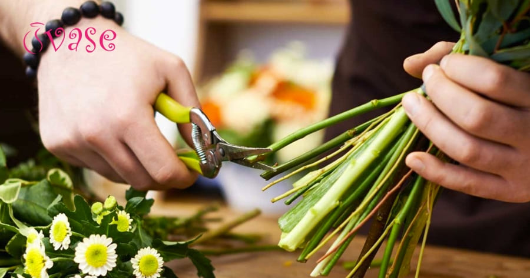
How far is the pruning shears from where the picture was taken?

About 25.5 inches.

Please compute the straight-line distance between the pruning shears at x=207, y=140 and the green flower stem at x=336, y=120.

About 3.9 inches.

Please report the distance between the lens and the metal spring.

About 25.9 inches.

